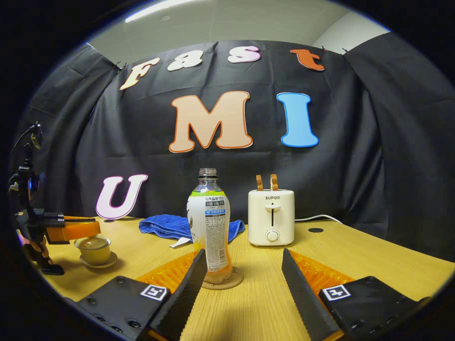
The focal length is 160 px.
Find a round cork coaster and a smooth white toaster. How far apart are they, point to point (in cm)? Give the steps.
Round cork coaster: at (234, 280), depth ≈ 24.1 cm
Smooth white toaster: at (270, 203), depth ≈ 40.9 cm
Offset across the image ≈ 16.0 cm
Depth offset = 40.9 - 24.1 = 16.8 cm
Total distance = sqrt(offset across the image^2 + depth offset^2) = sqrt(16.0^2 + 16.8^2) = 23.2 cm
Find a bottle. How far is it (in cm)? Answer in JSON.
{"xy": [208, 203], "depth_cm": 21.2}
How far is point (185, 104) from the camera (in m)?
0.698
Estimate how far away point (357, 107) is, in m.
0.638
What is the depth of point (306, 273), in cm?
9.6
